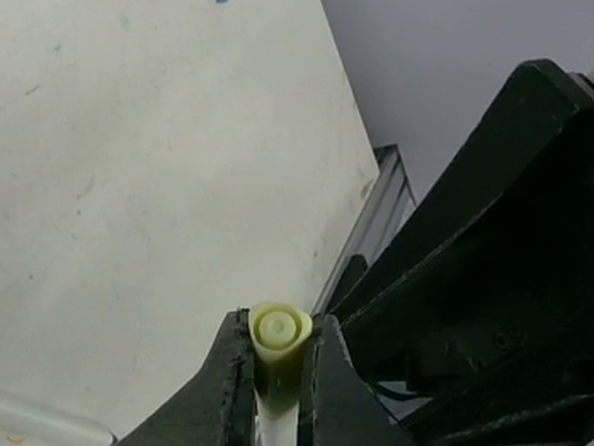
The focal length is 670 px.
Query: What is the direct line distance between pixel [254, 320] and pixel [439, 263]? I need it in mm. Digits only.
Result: 64
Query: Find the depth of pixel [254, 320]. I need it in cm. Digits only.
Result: 12.8
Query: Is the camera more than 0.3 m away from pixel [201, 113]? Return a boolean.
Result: true
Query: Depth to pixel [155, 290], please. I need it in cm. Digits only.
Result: 40.5
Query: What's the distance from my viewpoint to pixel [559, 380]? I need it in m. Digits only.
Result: 0.155
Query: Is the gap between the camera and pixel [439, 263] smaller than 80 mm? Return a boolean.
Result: false
